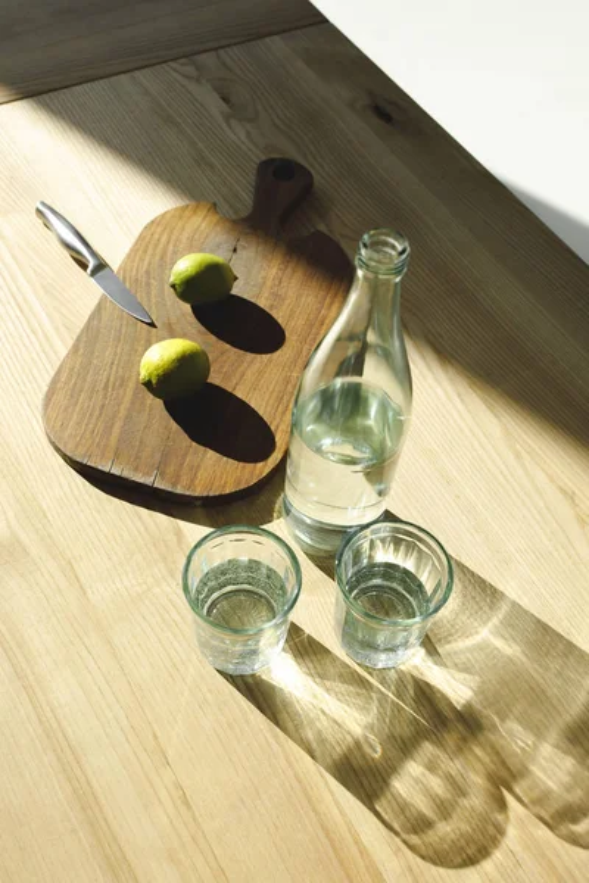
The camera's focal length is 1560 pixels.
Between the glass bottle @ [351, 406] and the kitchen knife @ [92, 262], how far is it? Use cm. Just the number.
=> 30.5
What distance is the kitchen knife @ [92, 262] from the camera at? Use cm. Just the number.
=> 132.6
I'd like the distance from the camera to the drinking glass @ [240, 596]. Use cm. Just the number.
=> 111.6
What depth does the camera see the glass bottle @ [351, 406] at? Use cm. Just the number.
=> 114.9
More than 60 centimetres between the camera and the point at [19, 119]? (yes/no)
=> yes
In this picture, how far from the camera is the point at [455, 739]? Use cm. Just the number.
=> 107.1
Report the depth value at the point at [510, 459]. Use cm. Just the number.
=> 124.1
